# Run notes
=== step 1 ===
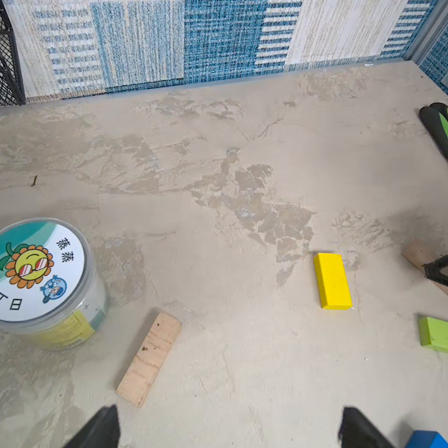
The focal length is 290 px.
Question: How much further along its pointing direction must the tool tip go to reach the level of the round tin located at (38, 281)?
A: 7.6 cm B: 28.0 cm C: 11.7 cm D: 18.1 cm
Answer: C

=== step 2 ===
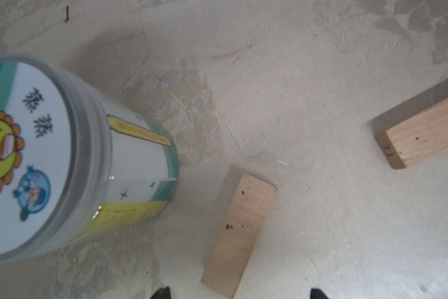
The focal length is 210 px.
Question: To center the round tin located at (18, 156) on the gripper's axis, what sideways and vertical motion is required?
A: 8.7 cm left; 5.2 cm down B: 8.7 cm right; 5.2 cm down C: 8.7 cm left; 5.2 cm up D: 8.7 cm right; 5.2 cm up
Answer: C

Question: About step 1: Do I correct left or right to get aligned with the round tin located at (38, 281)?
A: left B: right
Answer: A

